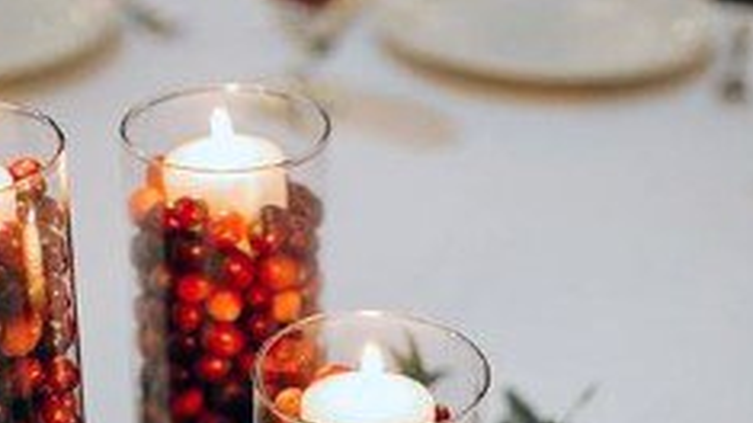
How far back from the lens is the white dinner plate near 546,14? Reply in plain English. It's 1.84 m away.
